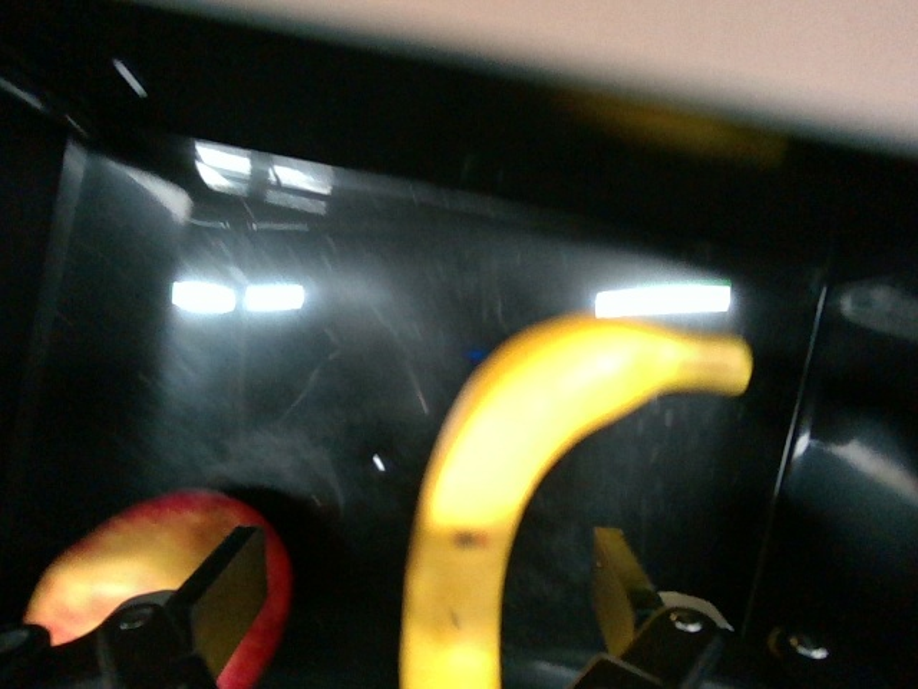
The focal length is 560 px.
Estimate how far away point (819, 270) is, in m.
0.202
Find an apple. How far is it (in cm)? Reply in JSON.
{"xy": [145, 551], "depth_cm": 15.7}
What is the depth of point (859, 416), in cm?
18.1
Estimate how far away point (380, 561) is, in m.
0.211
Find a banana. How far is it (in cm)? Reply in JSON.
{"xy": [571, 373], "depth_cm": 16.1}
